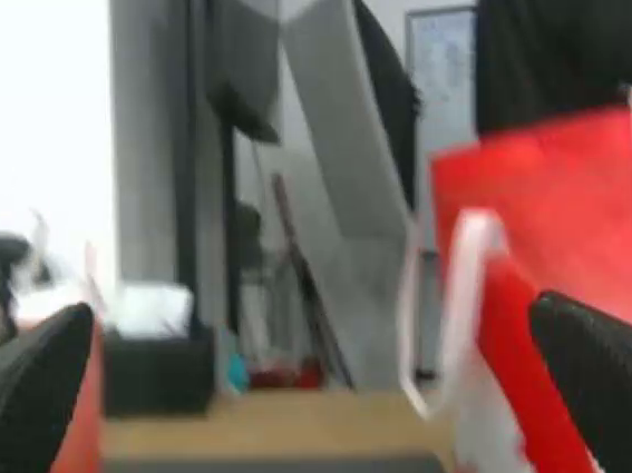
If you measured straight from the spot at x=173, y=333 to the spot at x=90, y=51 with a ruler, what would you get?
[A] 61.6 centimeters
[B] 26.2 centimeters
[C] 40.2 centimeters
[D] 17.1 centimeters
C
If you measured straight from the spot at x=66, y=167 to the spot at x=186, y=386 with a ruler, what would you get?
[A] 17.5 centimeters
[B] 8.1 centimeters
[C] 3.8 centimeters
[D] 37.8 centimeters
D
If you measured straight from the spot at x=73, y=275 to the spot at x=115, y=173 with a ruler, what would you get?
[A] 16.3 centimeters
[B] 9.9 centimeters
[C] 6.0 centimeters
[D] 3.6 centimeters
A
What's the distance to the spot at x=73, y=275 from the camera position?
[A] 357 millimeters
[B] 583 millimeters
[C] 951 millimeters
C
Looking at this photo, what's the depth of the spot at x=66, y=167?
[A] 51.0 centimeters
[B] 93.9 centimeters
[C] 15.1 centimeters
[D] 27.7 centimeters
B
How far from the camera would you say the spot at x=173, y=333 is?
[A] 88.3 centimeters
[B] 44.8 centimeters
A
